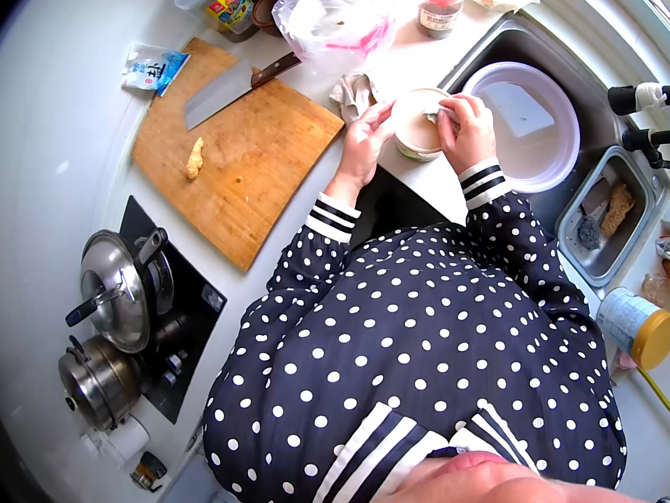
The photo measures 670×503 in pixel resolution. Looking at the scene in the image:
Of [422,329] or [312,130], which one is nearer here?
[422,329]

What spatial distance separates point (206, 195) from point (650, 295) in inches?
41.55

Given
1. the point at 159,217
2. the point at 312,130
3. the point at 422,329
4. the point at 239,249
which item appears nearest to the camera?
the point at 422,329

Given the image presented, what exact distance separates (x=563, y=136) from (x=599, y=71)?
0.22 metres

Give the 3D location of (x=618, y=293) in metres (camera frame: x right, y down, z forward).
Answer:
(0.633, 0.094, 0.398)

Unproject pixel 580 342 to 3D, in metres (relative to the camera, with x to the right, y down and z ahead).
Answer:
(0.253, 0.097, 0.205)

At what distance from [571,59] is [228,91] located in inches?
29.95

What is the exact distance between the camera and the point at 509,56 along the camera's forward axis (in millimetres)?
588

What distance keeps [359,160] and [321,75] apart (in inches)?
9.51

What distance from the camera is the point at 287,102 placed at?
1.573 ft

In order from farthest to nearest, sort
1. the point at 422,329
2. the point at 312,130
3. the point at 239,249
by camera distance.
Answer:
the point at 239,249, the point at 312,130, the point at 422,329

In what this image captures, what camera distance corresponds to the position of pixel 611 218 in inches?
18.03

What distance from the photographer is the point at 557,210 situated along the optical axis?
2.110ft

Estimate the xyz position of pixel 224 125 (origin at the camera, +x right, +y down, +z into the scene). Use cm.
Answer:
(-23.8, -25.8, 52.1)

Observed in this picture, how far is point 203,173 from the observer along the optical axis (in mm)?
549

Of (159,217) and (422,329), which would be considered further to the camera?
(159,217)

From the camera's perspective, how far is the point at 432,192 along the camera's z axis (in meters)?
0.49

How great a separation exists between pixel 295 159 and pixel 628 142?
75.1cm

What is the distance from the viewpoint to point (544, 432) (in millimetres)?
133

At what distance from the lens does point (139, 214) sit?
2.233 feet

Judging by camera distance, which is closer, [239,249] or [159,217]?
[239,249]

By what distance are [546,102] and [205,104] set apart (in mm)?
823

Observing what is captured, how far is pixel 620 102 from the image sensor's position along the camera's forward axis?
0.21 m
